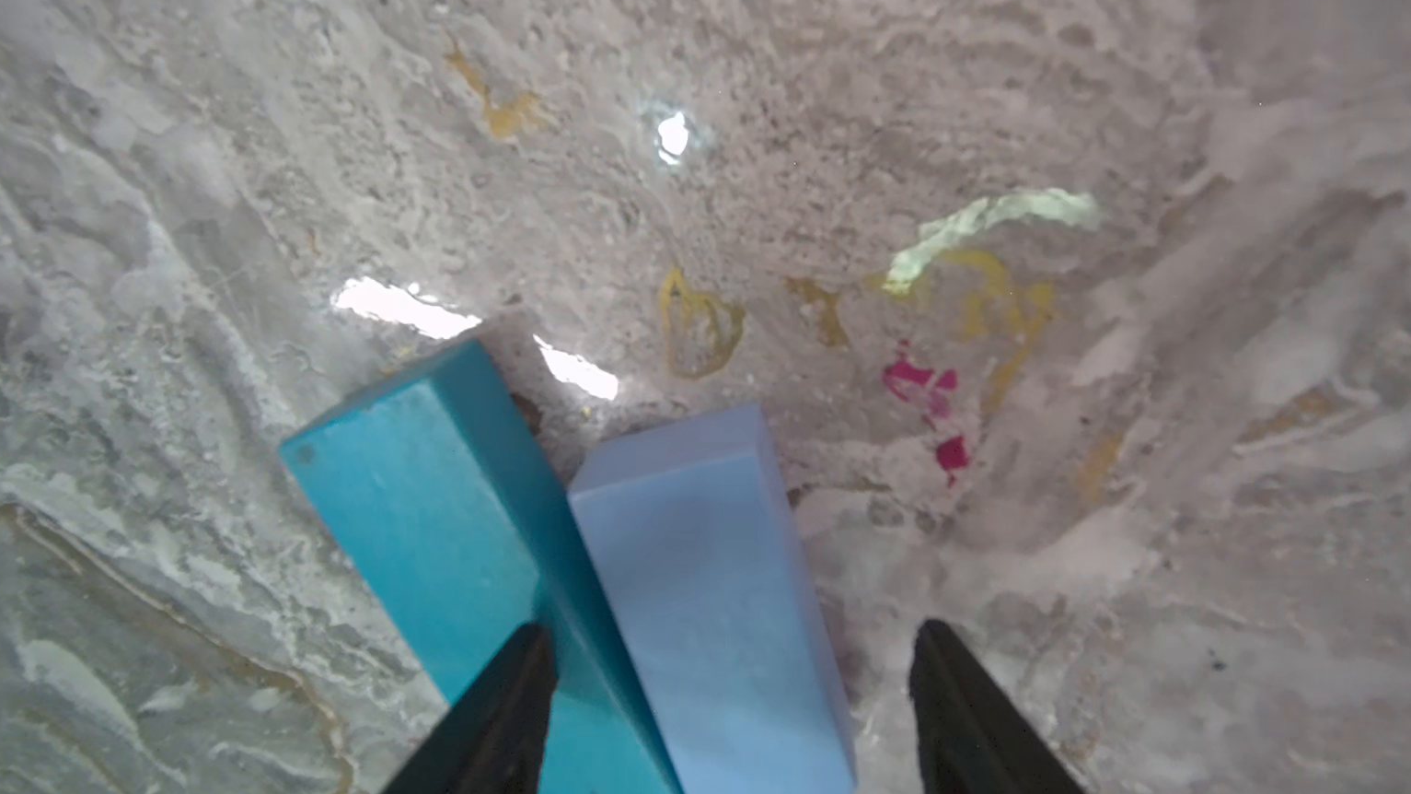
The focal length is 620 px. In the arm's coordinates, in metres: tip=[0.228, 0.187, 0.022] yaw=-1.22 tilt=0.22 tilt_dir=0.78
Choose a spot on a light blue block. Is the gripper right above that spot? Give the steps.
Light blue block: at (678, 495)
Where the gripper would land: (728, 660)
Offset right in the picture ~ -0.007 m
Offset up in the picture ~ 0.026 m
Picture right, in the arm's axes = (cos(yaw), sin(yaw)) = (cos(-1.22), sin(-1.22)) = (0.344, -0.939)
Picture up, in the arm's axes = (-sin(yaw), cos(yaw)) = (0.939, 0.344)
Move = offset right * picture right + offset up * picture up = -0.007 * (0.344, -0.939) + 0.026 * (0.939, 0.344) = (0.022, 0.016) m
Target = tip + move = (0.228, 0.187) + (0.022, 0.016) = (0.250, 0.203) m
Distance to move = sqrt(0.022**2 + 0.016**2) = 0.027 m
Lined up (within 0.02 m)? 0.027 >= 0.02, so no
